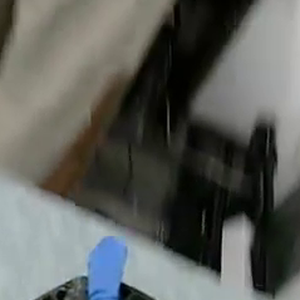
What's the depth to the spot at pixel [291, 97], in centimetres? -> 148 cm
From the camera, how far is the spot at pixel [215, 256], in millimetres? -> 1440 mm
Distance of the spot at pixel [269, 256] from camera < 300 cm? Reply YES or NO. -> YES
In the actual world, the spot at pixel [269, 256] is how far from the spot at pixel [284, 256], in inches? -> 3 in
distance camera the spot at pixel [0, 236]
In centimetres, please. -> 52 cm
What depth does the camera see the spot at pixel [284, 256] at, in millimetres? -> 1300 mm
